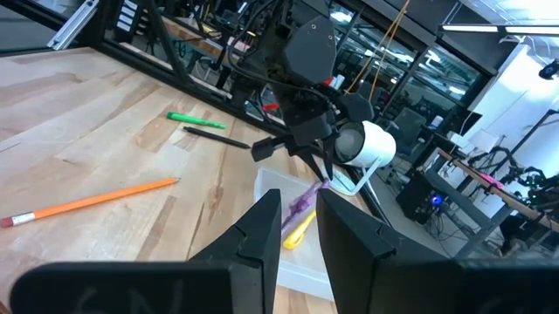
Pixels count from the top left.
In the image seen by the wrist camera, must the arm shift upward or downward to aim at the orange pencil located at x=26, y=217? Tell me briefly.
Camera frame says down.
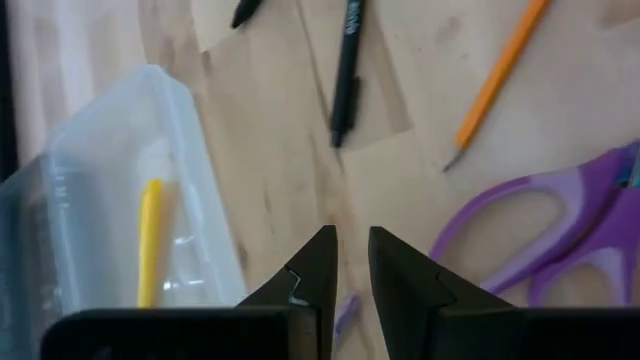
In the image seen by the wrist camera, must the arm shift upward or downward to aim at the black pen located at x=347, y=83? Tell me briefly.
Camera frame says up.
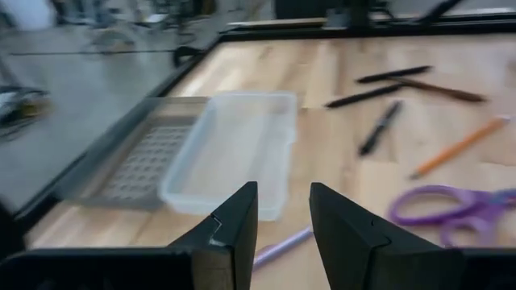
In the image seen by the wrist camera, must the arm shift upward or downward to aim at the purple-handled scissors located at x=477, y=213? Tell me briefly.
Camera frame says down.
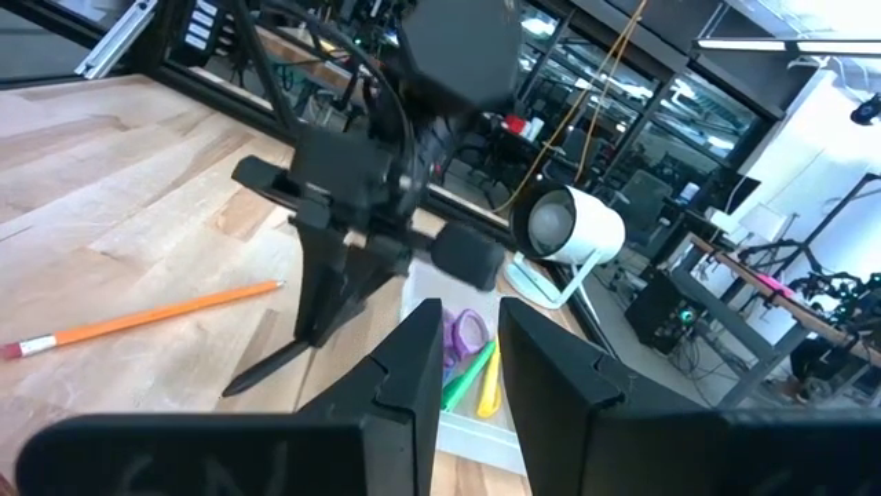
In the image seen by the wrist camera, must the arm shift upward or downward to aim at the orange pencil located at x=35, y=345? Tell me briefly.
Camera frame says down.
